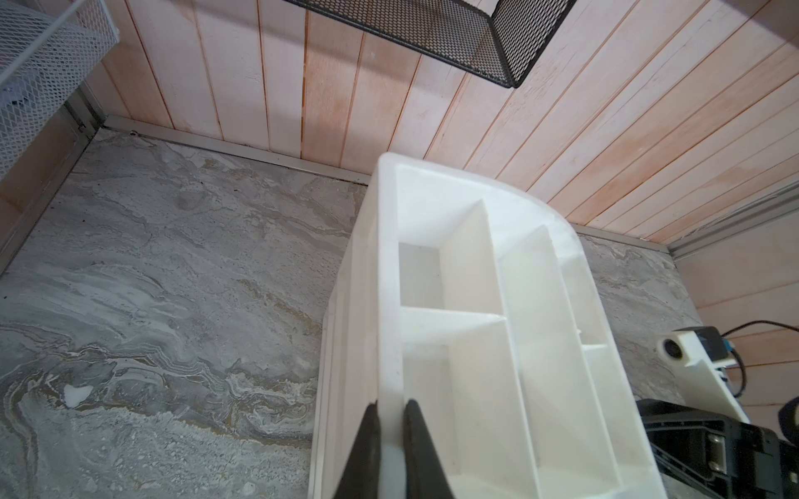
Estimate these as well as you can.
left or right the white organizer at pixel (467, 323) ... right
depth reading for the white organizer at pixel (467, 323) (inches) ... 6.4
